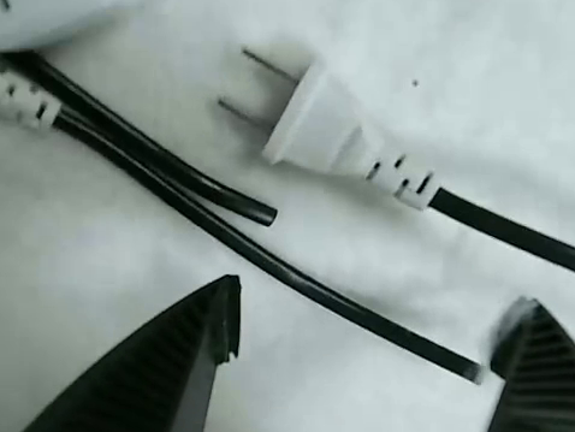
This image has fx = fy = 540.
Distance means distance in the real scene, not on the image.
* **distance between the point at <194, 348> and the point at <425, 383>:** 8.9 cm
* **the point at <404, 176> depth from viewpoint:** 12.8 cm
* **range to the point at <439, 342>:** 16.0 cm
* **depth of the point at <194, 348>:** 10.5 cm
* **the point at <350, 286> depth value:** 15.2 cm
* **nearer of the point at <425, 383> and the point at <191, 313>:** the point at <191, 313>
